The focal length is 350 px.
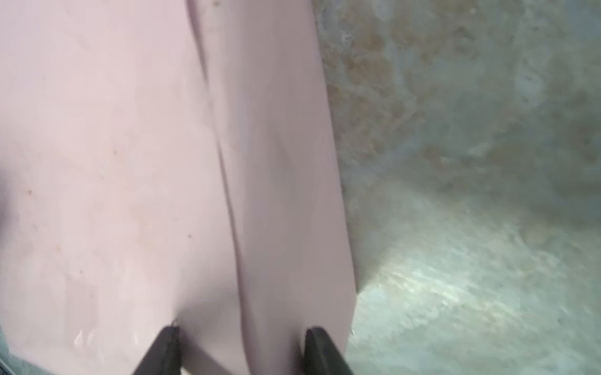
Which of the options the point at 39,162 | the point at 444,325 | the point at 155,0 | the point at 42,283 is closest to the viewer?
the point at 155,0

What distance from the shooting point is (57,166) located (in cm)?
9.6

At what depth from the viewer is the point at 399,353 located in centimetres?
16.0

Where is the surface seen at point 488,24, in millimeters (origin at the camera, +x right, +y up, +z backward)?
(57, 47, -114)

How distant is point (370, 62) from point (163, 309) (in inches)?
4.04

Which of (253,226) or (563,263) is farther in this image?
(563,263)

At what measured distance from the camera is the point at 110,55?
0.245 ft

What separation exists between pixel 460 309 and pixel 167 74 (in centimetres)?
12.9

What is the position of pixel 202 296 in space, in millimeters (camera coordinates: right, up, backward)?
(-25, -24, -86)

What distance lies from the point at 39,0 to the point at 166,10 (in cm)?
4.5

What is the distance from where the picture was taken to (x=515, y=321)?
0.138 m

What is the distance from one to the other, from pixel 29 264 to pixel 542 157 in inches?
6.94

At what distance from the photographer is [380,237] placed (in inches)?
5.86

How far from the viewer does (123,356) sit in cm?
10.8

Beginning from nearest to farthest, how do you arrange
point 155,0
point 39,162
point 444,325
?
1. point 155,0
2. point 39,162
3. point 444,325

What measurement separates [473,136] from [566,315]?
0.196ft

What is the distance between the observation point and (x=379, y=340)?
163 mm

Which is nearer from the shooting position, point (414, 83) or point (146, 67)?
point (146, 67)

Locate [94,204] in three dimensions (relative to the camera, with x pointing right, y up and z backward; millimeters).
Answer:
(-59, -4, -93)

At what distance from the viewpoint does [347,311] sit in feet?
0.477

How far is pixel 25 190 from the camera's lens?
0.352 ft

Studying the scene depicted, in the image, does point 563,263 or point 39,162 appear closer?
point 39,162

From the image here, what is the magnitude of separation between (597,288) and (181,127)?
0.431 feet
